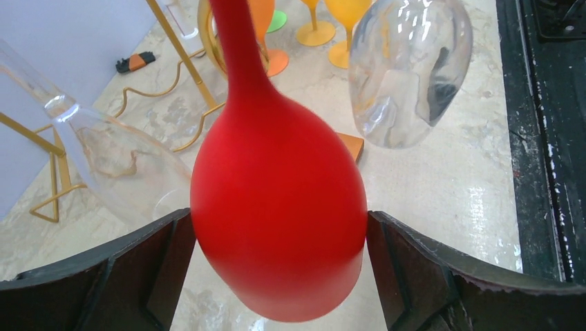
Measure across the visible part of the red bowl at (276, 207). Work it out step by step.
Physical span ~ 6.2 cm
Edge pixels: (197, 154), (358, 170)
Span in pixels = sqrt((358 - 197)**2 + (170 - 154)**2) = 162 px
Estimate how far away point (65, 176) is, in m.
0.415
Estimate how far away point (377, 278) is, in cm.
11.4
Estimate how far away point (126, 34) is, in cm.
61.7
